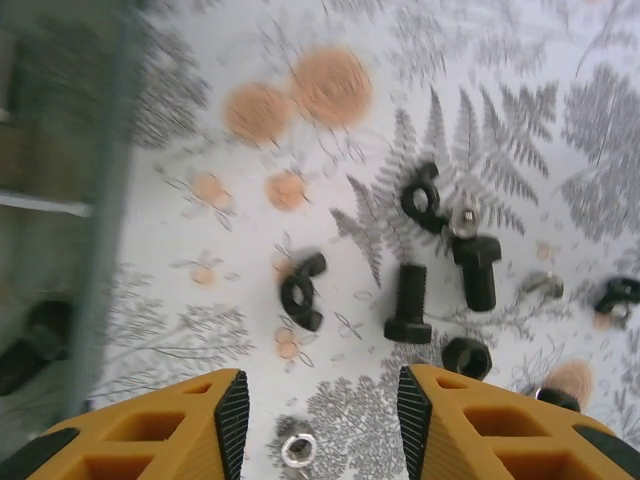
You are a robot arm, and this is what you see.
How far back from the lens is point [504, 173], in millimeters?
Roughly 227 mm from the viewpoint.
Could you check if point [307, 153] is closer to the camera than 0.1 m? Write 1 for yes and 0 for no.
0
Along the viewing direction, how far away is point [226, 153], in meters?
Point [226, 153] sits about 0.188 m away.
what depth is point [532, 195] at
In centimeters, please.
Maybe 23.3 cm.
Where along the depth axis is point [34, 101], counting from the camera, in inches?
That's 6.6 in.
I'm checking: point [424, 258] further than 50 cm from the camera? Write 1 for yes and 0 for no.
0
